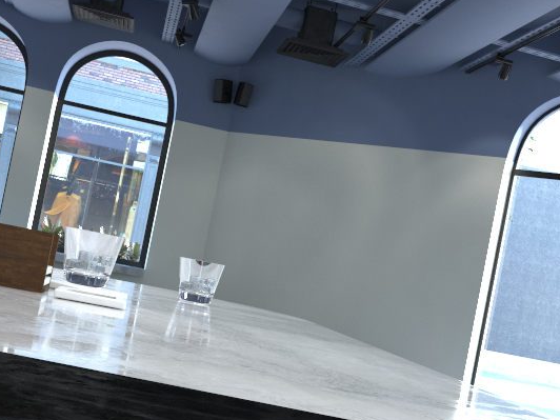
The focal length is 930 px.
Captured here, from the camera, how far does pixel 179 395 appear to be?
124 centimetres

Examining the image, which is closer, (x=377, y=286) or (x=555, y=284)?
(x=555, y=284)

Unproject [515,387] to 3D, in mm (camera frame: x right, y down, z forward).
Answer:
(2143, 1619, 8336)

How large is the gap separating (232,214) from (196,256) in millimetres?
627

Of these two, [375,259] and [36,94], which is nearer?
[375,259]

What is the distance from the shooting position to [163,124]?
1086 cm

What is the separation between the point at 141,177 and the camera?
10.8 meters

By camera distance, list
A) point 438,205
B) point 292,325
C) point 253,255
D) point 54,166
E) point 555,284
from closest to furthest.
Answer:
point 292,325
point 555,284
point 438,205
point 253,255
point 54,166

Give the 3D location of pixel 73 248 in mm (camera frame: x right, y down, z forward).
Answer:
(-375, 72, 1718)

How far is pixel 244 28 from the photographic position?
28.7 ft

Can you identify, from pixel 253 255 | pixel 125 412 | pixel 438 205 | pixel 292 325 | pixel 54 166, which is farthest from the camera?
pixel 54 166

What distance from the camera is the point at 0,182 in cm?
1055

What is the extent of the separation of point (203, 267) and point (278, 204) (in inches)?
304

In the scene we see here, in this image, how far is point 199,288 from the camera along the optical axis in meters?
2.23

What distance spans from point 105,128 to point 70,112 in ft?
1.41

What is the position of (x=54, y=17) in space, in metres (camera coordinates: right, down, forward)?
(-2.33, -1.99, 9.94)

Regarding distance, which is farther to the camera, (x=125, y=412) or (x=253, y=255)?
(x=253, y=255)

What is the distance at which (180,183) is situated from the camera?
10.4m

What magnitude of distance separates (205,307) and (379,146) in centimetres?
737

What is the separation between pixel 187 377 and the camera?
805 millimetres

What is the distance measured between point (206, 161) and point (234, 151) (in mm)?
329

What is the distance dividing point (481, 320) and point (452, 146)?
5.50ft

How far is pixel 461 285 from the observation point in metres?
8.58
